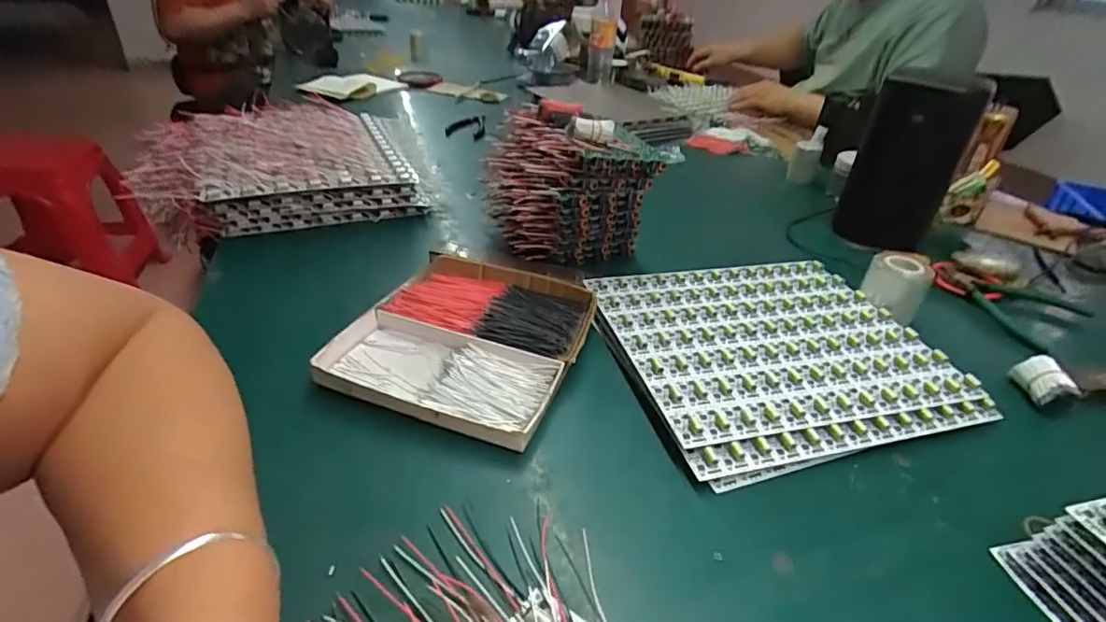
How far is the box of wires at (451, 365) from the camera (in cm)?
50.6
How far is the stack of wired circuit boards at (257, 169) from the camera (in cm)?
76.9
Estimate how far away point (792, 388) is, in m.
0.510
